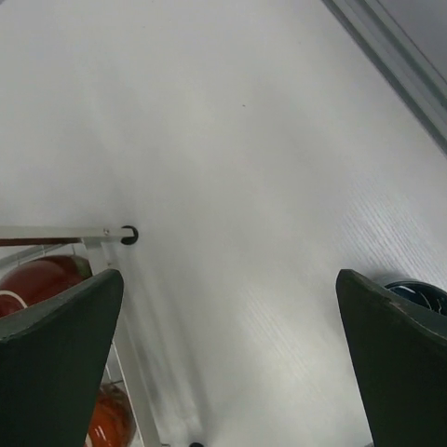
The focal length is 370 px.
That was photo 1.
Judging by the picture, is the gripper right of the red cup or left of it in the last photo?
Right
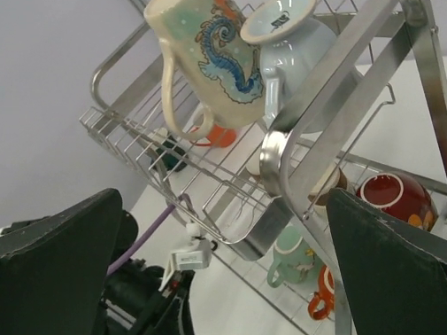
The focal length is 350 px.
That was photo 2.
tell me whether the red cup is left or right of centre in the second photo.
Right
